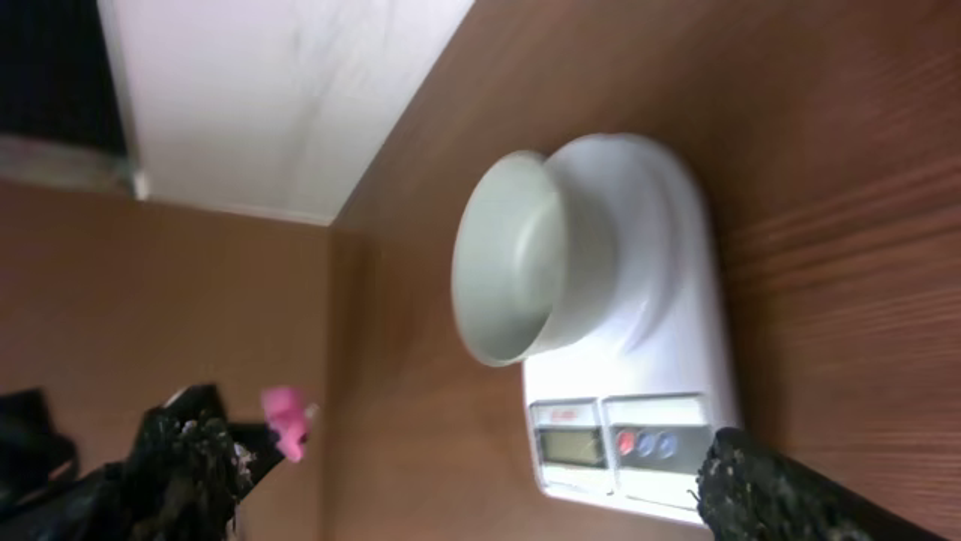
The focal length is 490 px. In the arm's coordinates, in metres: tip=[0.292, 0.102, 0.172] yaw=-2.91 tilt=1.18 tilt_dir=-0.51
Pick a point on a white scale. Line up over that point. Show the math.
White scale: at (628, 391)
Where the gripper would land: (903, 423)
Gap right in the picture ≈ -0.113 m
Gap up in the picture ≈ 0.011 m
Picture right, in the arm's axes = (cos(yaw), sin(yaw)) = (cos(-2.91), sin(-2.91)) = (-0.973, -0.230)
Picture up, in the arm's axes = (-sin(yaw), cos(yaw)) = (0.230, -0.973)
Move = gap right × picture right + gap up × picture up = -0.113 × (-0.973, -0.230) + 0.011 × (0.230, -0.973) = (0.112, 0.015) m
New position = tip + move = (0.292, 0.102) + (0.112, 0.015) = (0.404, 0.117) m
Length of the move = √(0.112² + 0.015²) = 0.113 m
Already lined up (within 0.02 m)? 0.113 ≥ 0.02, so no
